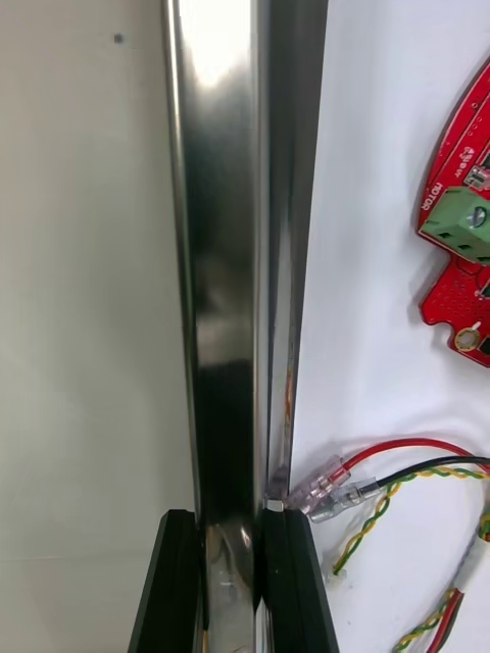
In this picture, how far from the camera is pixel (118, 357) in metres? 0.123 meters
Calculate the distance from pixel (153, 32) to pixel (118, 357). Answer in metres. 0.085 meters
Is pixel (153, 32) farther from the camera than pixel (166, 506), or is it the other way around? pixel (166, 506)
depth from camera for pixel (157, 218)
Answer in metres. 0.107 meters
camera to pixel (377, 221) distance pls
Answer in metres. 0.109 meters
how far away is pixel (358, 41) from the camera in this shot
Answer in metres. 0.093 meters
